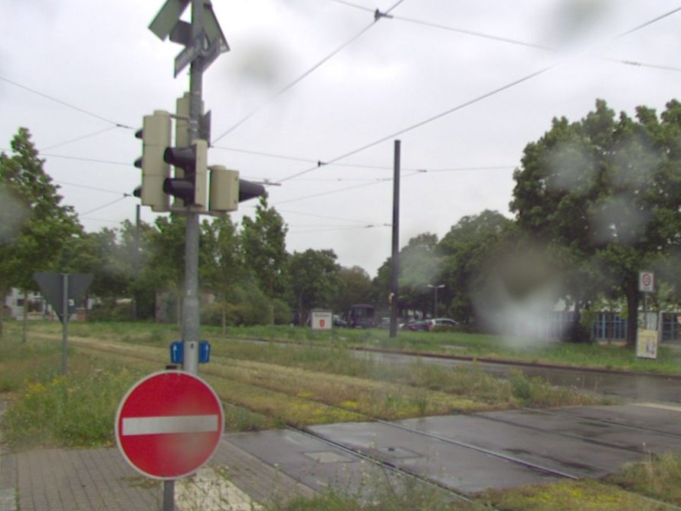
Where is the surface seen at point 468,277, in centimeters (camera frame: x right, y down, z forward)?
(1133, 188, 6662)

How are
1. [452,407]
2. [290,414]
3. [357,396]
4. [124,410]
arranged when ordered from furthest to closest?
[357,396] > [452,407] > [290,414] > [124,410]

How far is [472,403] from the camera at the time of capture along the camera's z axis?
13961 mm

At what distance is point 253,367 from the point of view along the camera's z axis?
2430 cm

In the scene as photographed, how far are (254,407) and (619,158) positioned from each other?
92.7 ft

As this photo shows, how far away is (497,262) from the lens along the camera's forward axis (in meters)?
55.8

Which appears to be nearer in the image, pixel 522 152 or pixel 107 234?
pixel 522 152

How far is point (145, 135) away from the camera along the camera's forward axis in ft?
23.2

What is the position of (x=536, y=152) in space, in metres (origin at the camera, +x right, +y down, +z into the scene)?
(9.98, -5.11, 38.50)

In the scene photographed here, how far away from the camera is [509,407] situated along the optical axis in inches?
514

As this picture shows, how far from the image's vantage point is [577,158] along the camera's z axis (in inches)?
1393

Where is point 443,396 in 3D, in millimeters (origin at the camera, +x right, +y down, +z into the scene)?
(2043, 2684, 14754)

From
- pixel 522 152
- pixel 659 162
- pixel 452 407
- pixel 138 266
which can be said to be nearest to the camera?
pixel 452 407

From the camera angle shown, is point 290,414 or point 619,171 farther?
point 619,171

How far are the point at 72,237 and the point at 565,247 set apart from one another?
77.0 ft

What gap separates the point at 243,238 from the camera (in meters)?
36.1

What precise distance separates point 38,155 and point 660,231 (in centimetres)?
2562

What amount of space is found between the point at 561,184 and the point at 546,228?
2.29 m

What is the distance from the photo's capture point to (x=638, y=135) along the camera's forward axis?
35681 millimetres

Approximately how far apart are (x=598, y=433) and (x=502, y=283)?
45.7 meters

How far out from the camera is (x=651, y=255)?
37.0m

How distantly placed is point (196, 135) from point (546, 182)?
32470mm

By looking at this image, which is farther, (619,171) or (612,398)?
(619,171)
